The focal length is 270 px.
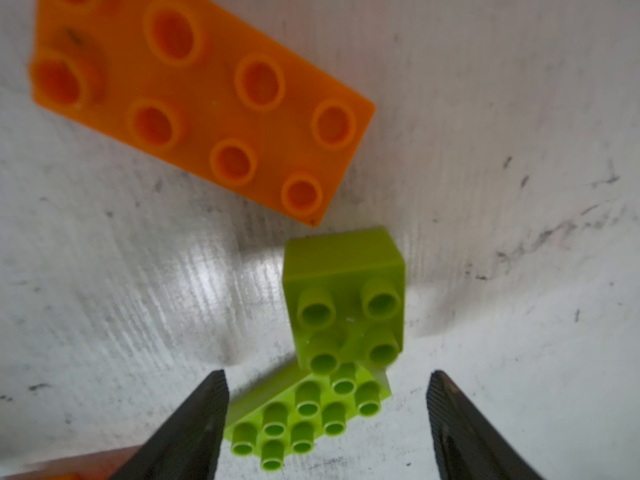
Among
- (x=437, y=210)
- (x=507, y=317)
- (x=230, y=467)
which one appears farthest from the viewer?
(x=230, y=467)

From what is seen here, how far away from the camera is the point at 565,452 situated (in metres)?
0.178

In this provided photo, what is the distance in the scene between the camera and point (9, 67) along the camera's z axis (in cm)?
6.3

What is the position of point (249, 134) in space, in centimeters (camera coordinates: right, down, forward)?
(-1.6, -2.2, 6.0)

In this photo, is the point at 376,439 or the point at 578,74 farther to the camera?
the point at 376,439

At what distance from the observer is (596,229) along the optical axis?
102 millimetres

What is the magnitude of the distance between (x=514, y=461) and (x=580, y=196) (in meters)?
0.085

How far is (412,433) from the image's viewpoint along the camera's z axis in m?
0.148

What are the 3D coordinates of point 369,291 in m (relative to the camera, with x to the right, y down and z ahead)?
(0.013, 0.012, 0.068)

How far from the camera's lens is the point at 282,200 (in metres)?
0.066

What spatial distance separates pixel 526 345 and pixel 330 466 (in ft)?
0.389

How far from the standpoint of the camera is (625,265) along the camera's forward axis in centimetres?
11.1

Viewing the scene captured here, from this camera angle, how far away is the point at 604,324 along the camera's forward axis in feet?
0.414

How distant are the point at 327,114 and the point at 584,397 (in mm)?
207

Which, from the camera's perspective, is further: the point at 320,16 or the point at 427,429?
the point at 427,429

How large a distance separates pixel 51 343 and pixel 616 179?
20.6cm

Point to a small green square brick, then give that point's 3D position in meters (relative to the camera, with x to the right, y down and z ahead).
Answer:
[345,300], at (0.007, 0.015, 0.071)

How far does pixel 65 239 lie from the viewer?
8.2 cm
